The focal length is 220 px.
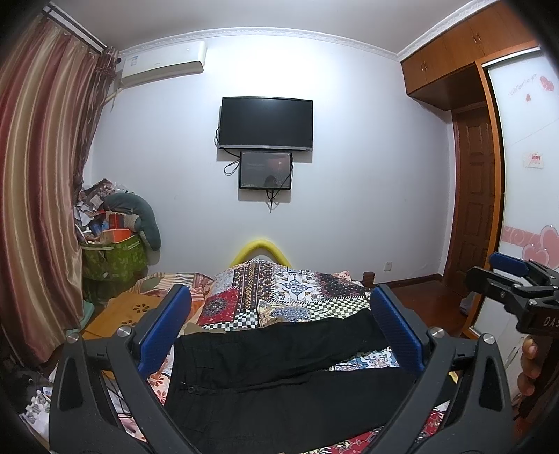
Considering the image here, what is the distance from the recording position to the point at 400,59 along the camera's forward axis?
1.527m

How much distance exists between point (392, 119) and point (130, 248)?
2525mm

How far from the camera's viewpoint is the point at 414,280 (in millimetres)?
2020

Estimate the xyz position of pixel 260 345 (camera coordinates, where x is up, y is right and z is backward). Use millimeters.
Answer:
(-302, -50, -479)

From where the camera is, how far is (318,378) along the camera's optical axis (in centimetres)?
37.7

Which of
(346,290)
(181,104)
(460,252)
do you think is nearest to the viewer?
(346,290)

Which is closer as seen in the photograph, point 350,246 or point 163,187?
point 163,187

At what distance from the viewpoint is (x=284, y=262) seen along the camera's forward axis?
177.0cm

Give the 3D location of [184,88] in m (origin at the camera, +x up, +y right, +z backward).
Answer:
(1.187, -0.831, -1.445)

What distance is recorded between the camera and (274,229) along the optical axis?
68.62 inches

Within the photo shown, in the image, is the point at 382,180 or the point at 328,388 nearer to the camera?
the point at 328,388

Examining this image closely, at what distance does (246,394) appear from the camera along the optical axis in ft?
1.113

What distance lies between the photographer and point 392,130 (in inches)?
66.81

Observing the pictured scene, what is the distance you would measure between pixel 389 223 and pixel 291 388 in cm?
184.8

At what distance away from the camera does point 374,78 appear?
1.587 meters

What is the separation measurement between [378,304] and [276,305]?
0.732m

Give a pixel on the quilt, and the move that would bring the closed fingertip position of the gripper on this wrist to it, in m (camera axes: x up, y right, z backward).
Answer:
(297, 290), offset (-0.239, 0.071, -0.745)

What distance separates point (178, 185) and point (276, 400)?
5.425 feet
